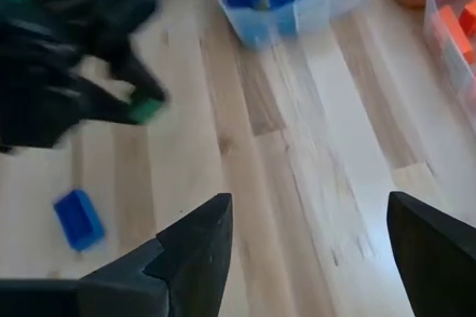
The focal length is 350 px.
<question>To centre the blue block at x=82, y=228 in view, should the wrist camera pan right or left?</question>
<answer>Left</answer>
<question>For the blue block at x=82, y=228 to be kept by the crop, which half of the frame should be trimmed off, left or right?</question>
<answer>Right</answer>
